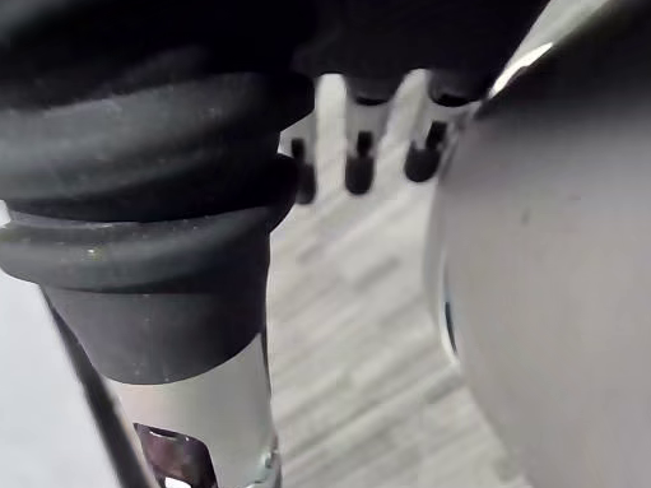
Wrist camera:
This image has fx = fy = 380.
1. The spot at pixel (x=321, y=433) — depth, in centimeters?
approx. 63.0 cm
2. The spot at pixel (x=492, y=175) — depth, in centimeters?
approx. 13.6 cm
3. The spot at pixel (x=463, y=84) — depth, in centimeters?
approx. 11.0 cm
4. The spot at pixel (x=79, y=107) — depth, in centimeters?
approx. 4.5 cm
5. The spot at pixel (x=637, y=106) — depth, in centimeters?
approx. 10.2 cm
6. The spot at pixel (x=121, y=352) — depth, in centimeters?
approx. 6.0 cm
